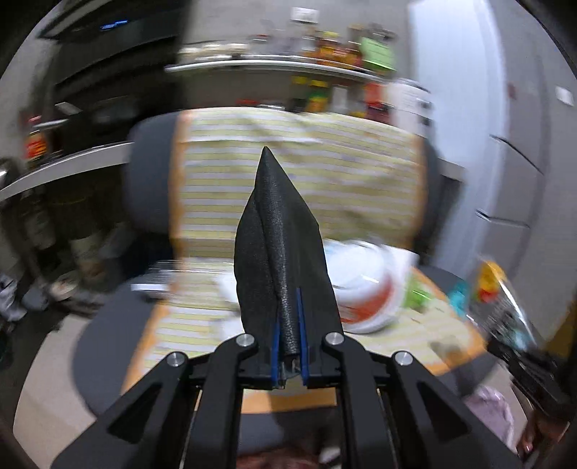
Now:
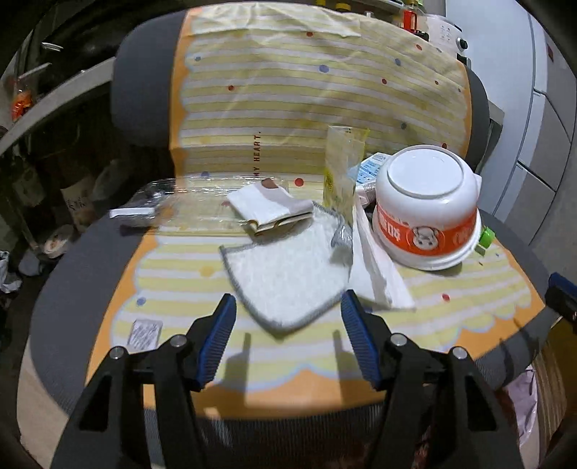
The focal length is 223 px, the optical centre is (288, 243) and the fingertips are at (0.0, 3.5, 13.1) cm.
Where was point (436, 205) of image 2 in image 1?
[347, 293]
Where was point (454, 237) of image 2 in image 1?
[365, 311]
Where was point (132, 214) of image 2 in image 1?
[148, 289]
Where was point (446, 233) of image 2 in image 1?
[357, 309]
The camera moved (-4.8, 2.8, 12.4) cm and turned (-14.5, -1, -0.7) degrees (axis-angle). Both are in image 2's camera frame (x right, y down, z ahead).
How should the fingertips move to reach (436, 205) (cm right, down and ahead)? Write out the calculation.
Same point in image 1: (347, 293)
Lens distortion: too large to triangulate
Depth: about 16.2 cm
Right of the camera: about 13.0 cm
Down from the camera: about -3.3 cm
From the fingertips = (right, down, depth) - fingertips = (13.0, -3.3, 16.2) - (0.0, 3.5, 13.1) = (13.0, -6.8, 3.1) cm
Between the fingers? no
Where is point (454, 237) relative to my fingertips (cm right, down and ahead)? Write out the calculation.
Same point in image 1: (365, 311)
Lens distortion: too large to triangulate
Depth: about 17.2 cm
Right of the camera: about 16.2 cm
Down from the camera: about -0.5 cm
From the fingertips = (right, down, depth) - fingertips = (16.2, -0.5, 17.2) - (0.0, 3.5, 13.1) = (16.2, -4.0, 4.1) cm
Between the fingers? no
